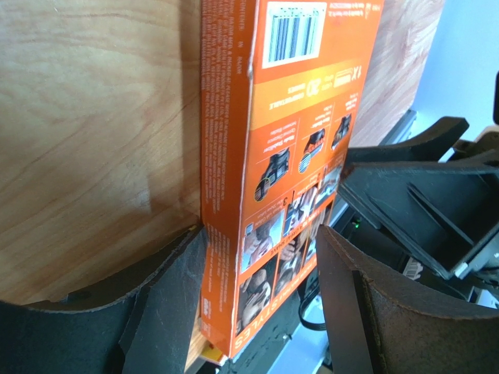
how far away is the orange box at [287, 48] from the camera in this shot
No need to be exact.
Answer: 0.11 m
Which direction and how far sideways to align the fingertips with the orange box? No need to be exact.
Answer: right: 0.01 m
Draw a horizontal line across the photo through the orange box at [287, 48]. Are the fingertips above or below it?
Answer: below
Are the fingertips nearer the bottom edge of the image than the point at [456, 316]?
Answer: no
